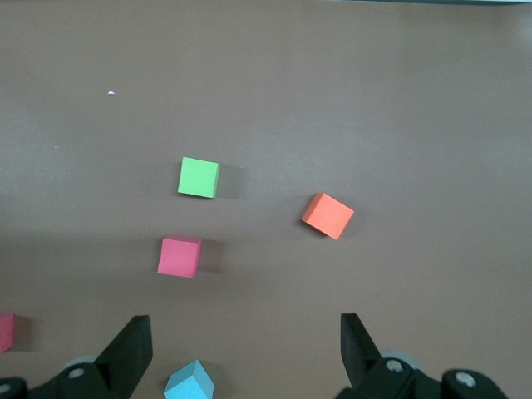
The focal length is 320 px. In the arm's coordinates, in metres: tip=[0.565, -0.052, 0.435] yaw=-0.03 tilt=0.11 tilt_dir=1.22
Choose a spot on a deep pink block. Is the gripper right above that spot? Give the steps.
Deep pink block: at (179, 251)
Where the gripper would land: (252, 229)
Offset right in the picture ≈ -0.120 m
Offset up in the picture ≈ -0.028 m
Picture right, in the arm's axes = (cos(yaw), sin(yaw)) = (cos(-0.03), sin(-0.03)) = (1.000, -0.030)
Picture up, in the arm's axes = (-sin(yaw), cos(yaw)) = (0.030, 1.000)
Move = offset right × picture right + offset up × picture up = -0.120 × (1.000, -0.030) + (-0.028) × (0.030, 1.000) = (-0.121, -0.024) m
Target = tip + move = (0.565, -0.052) + (-0.121, -0.024) = (0.444, -0.076) m
Distance to move = √((-0.121)² + (-0.024)²) = 0.123 m
Lined up (within 0.02 m)? 0.123 ≥ 0.02, so no
